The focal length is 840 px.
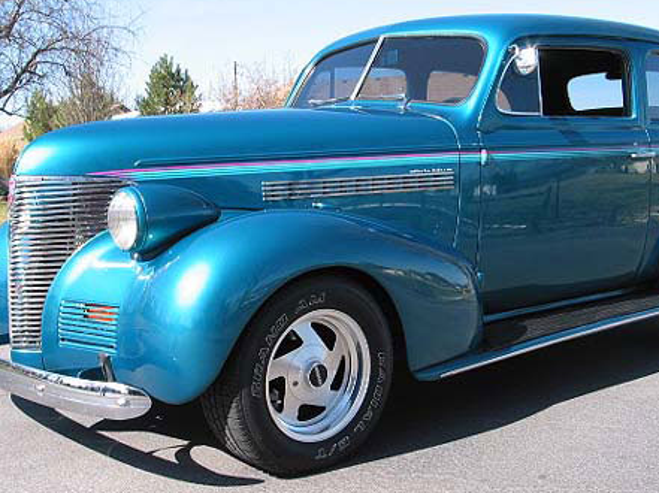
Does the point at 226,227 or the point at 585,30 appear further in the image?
the point at 585,30

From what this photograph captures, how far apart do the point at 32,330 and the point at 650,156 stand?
358 cm

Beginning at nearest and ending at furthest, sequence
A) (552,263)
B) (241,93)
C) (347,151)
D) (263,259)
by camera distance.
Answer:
(263,259)
(347,151)
(552,263)
(241,93)

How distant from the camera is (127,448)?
143 inches

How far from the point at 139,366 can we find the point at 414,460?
46.9 inches

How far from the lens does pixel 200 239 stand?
125 inches

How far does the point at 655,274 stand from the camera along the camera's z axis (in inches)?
206

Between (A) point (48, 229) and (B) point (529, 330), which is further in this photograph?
(B) point (529, 330)

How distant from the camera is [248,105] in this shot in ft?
81.3

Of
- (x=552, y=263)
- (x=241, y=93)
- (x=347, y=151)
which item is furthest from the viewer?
(x=241, y=93)

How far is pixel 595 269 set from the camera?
478cm

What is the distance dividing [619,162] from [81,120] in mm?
20679

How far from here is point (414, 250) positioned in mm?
3624

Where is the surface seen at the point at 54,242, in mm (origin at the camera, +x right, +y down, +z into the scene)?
(-1128, -15, 3487)

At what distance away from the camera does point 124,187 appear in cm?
331

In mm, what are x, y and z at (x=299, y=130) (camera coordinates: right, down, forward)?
(-130, -506, 3678)

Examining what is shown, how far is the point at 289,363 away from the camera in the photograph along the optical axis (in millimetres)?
3323

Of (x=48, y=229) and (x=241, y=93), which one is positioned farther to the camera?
(x=241, y=93)

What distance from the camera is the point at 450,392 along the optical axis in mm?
4484

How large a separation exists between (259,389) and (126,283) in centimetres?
65

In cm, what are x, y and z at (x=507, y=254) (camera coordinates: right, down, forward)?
(91, 4, 427)

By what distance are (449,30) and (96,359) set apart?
2602 millimetres

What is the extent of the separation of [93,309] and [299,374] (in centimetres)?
84
